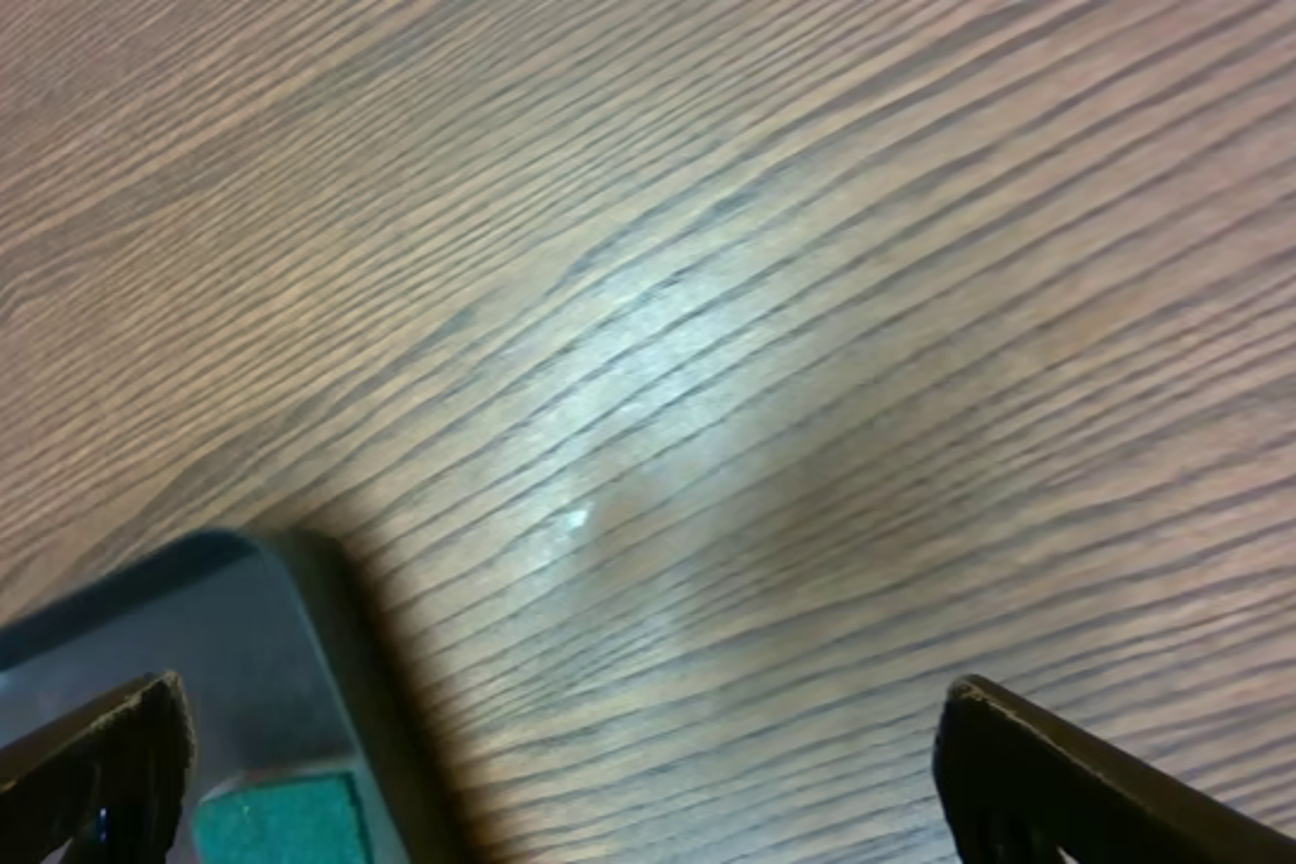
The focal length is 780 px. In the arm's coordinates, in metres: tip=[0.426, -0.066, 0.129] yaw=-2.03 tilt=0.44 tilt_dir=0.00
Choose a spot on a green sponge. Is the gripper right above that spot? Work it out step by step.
Green sponge: at (286, 824)
Where the gripper would land: (655, 531)
Error right in the image ≈ -0.114 m
Error up in the image ≈ -0.095 m
Image right, in the arm's axes = (cos(yaw), sin(yaw)) = (cos(-2.03), sin(-2.03)) = (-0.443, -0.896)
Image up, in the arm's axes = (-sin(yaw), cos(yaw)) = (0.896, -0.443)
Move = error right × image right + error up × image up = -0.114 × (-0.443, -0.896) + (-0.095) × (0.896, -0.443) = (-0.035, 0.144) m
New position = tip + move = (0.426, -0.066) + (-0.035, 0.144) = (0.391, 0.078) m
Length of the move = √((-0.035)² + 0.144²) = 0.148 m
Lined up (within 0.02 m)? 0.148 ≥ 0.02, so no
